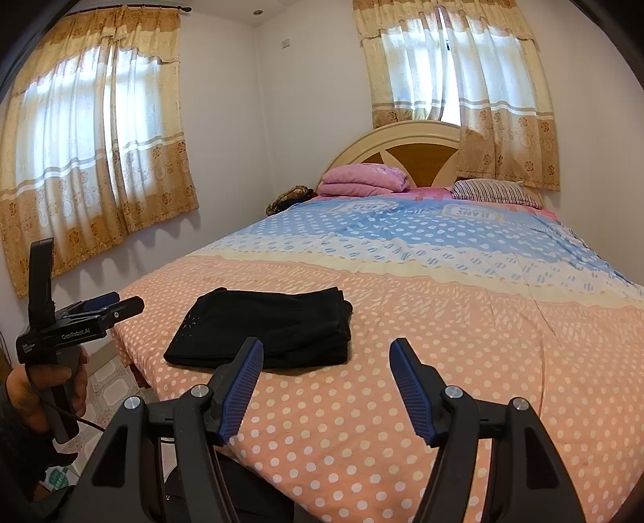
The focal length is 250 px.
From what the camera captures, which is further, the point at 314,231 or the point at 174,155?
the point at 174,155

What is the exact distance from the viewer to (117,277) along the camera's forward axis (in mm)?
1187

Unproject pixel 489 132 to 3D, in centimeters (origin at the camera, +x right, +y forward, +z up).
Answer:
(113.3, 118.8, 99.9)

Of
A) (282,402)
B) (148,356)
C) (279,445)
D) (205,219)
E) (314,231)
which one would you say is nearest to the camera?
(279,445)

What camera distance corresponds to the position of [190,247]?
1.65 metres

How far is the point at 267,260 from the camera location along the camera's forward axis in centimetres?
67.7

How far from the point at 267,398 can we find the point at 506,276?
1.644ft

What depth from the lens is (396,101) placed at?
1.47 metres

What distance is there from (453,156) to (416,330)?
165.4 cm

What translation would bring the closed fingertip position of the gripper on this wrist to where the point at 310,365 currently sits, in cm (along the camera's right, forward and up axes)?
(-1.9, 16.7, -7.4)

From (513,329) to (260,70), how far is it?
9.212 ft

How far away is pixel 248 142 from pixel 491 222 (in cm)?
203.2

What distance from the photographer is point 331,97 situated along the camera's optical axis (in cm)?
169.4

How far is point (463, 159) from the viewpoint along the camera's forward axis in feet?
4.54

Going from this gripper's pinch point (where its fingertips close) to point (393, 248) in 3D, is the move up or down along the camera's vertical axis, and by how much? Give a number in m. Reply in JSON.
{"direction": "up", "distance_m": 0.114}

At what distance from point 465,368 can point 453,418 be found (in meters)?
0.23

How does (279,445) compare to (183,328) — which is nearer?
(279,445)

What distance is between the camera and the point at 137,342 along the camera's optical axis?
1.242 ft

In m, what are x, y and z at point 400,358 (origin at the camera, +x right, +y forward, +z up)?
(0.032, 0.098, -0.034)

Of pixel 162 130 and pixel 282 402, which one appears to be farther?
pixel 162 130

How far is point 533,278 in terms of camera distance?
395 millimetres

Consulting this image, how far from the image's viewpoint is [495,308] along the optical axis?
33.4cm

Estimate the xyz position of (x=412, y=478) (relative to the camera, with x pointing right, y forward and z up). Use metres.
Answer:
(0.076, 0.151, -0.173)

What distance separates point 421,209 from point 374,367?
93.4cm

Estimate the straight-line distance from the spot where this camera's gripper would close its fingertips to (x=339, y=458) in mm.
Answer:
141

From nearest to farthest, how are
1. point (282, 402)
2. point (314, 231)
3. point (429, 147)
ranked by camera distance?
point (282, 402)
point (314, 231)
point (429, 147)

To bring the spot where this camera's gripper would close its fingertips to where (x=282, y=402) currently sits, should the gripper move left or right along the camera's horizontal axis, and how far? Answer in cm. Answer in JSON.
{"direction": "left", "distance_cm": 4.8}
